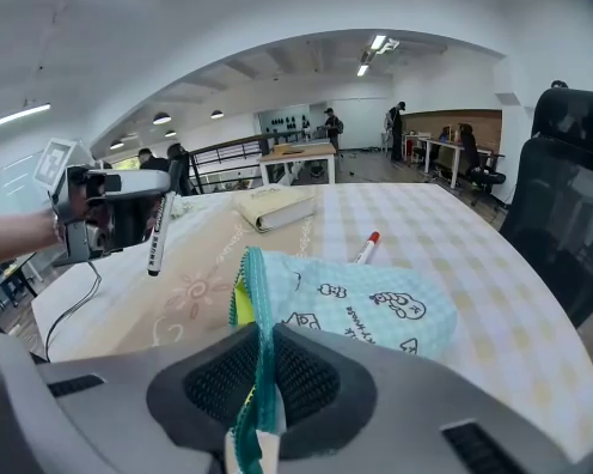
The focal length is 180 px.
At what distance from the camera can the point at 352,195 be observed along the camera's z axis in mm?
559

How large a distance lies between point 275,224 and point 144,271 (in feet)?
1.063

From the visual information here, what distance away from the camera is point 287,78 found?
12.914 feet

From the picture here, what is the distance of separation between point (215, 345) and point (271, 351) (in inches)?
1.54

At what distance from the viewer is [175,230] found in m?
0.476

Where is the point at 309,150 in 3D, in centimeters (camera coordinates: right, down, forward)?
(16.1, -97.4, 193.2)

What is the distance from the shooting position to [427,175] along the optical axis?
3.329 metres

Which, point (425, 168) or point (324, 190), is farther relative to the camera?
point (425, 168)

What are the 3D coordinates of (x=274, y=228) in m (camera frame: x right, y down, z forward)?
(-0.051, -0.021, 0.417)

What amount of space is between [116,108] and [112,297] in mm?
4459

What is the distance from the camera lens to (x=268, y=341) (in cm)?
10.0

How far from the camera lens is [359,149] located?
4992 millimetres

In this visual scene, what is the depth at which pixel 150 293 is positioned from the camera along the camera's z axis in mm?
254

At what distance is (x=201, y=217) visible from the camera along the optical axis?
541 mm

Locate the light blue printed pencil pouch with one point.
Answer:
[372,302]

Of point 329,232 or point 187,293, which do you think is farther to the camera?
point 329,232

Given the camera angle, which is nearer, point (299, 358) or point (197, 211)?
point (299, 358)
